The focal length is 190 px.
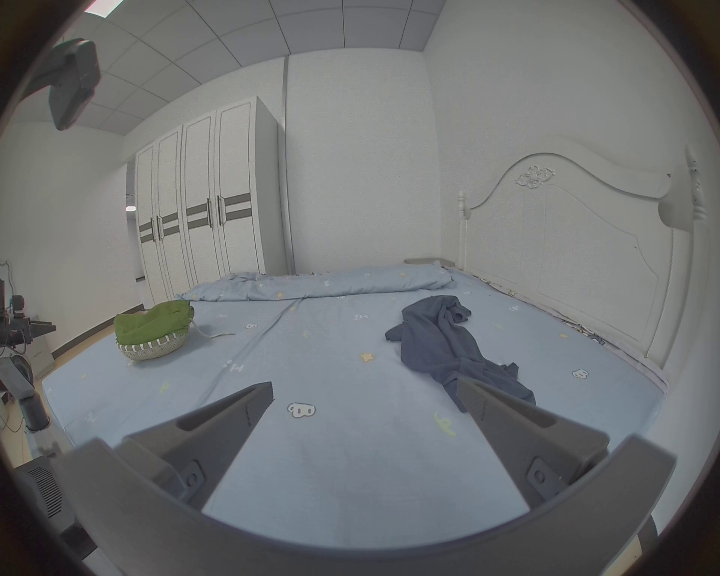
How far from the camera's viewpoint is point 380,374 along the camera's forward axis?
0.395m

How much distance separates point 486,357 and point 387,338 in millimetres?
261

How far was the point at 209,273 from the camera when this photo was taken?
1448mm

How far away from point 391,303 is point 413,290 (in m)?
0.211

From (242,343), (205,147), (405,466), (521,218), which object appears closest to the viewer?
(405,466)

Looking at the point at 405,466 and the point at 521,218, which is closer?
the point at 405,466

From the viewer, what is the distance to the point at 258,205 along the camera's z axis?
1.313m

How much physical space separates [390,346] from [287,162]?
199.0cm

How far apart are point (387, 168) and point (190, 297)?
1.935m

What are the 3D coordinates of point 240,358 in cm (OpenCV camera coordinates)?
(-31.5, 18.6, 44.8)

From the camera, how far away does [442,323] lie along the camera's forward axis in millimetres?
532

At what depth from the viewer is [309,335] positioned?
573 mm

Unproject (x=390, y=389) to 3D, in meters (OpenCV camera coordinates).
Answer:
(0.061, 0.196, 0.349)

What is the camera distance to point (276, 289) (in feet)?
3.151

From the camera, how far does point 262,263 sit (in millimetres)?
1433

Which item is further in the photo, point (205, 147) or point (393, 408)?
point (205, 147)

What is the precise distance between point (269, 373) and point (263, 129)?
1.855 meters

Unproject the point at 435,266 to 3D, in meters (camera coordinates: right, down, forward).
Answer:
(0.448, -0.130, 1.101)

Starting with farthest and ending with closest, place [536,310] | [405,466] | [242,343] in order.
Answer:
1. [536,310]
2. [242,343]
3. [405,466]

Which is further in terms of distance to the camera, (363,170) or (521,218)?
(363,170)

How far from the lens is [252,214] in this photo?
1.324 m

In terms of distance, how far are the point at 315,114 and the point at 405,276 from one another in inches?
74.68

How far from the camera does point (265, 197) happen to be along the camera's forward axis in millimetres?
1427
